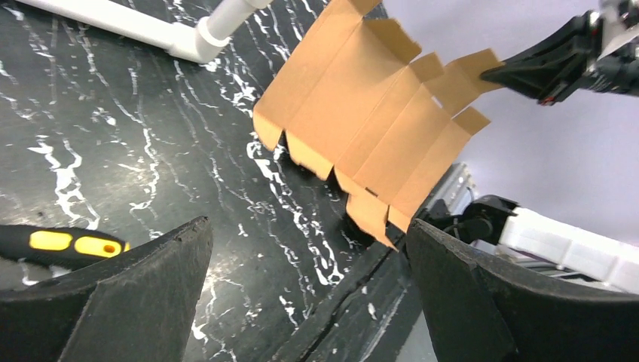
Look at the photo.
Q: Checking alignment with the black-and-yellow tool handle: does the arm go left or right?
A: left
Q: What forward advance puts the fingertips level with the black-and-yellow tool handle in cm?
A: 2.8 centimetres
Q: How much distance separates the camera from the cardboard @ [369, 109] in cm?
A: 45.6 centimetres
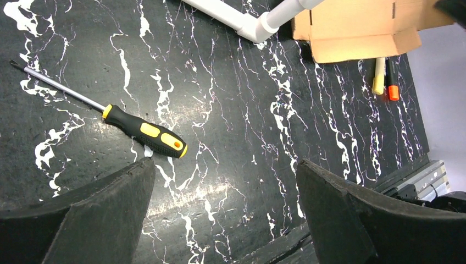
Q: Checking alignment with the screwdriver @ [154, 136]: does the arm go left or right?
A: left
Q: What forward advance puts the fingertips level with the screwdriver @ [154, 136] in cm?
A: 9.3 centimetres
